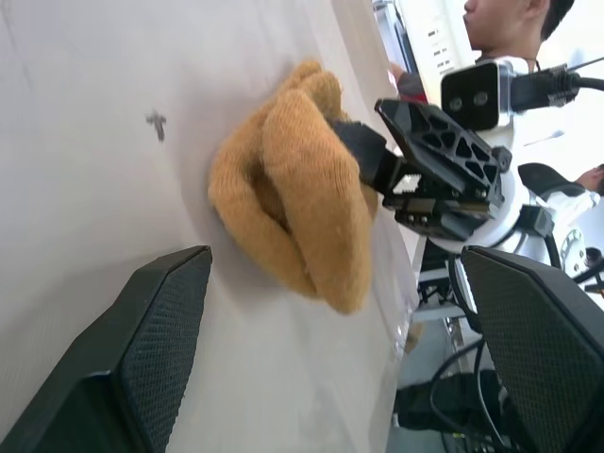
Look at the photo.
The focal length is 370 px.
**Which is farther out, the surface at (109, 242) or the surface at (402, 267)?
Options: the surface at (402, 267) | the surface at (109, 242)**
the surface at (402, 267)

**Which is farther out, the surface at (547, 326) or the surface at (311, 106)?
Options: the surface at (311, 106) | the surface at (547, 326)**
the surface at (311, 106)

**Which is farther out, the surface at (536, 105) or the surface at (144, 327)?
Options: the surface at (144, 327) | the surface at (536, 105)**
the surface at (536, 105)

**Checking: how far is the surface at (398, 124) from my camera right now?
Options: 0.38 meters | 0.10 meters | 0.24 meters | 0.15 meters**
0.15 meters

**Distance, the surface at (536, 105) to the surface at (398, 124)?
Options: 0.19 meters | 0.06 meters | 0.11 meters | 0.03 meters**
0.11 meters

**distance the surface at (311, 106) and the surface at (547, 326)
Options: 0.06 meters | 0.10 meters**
0.10 meters

